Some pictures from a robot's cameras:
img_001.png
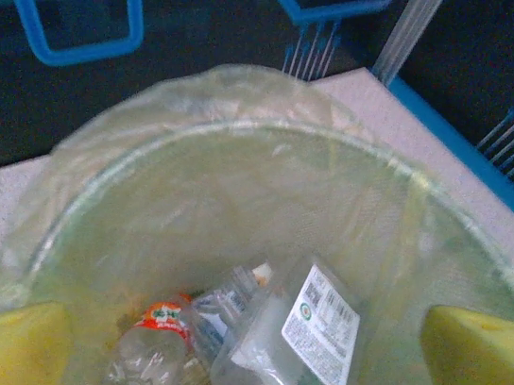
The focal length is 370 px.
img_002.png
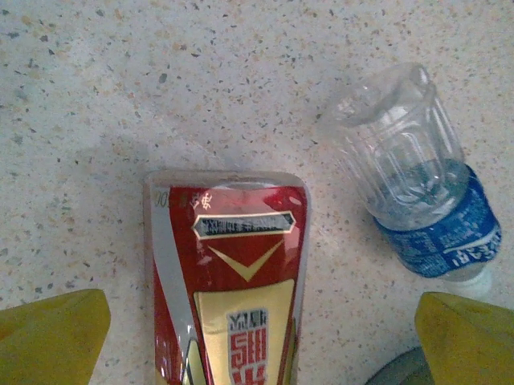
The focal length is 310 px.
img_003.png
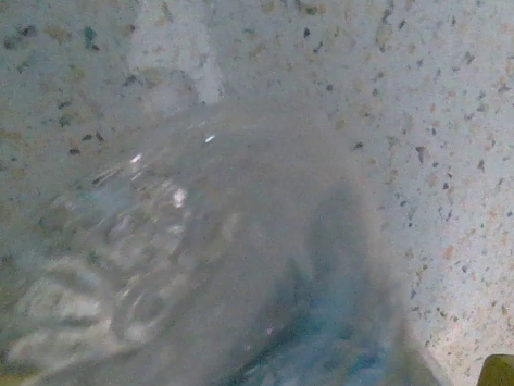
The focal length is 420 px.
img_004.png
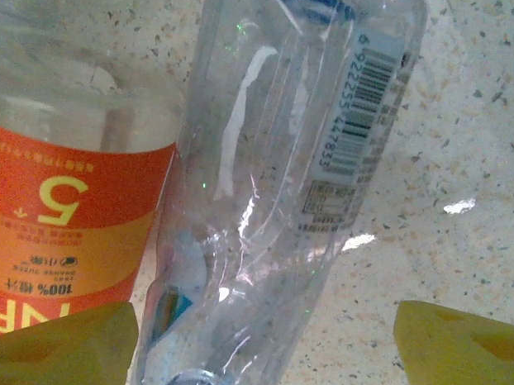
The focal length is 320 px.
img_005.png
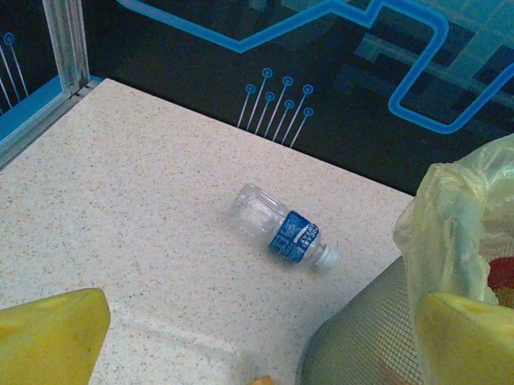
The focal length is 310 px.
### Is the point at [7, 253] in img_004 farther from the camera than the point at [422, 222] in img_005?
No

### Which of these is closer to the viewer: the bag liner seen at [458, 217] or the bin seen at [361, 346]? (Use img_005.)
The bag liner

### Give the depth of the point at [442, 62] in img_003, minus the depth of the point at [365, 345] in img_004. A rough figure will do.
-3 centimetres

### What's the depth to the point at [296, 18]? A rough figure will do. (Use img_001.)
About 58 centimetres

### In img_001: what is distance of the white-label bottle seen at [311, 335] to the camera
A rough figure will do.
About 26 centimetres

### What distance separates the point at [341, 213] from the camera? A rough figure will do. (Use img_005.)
About 54 centimetres

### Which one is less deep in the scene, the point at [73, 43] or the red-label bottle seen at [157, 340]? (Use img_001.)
The red-label bottle seen at [157, 340]

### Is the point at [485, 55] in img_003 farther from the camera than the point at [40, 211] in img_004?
Yes

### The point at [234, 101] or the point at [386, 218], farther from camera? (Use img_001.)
The point at [386, 218]

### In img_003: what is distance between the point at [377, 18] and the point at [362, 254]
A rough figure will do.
About 6 centimetres

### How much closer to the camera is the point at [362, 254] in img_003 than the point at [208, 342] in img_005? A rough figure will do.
24 centimetres

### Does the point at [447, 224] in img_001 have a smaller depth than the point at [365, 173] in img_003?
No

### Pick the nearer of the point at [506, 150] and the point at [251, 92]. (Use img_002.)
The point at [251, 92]

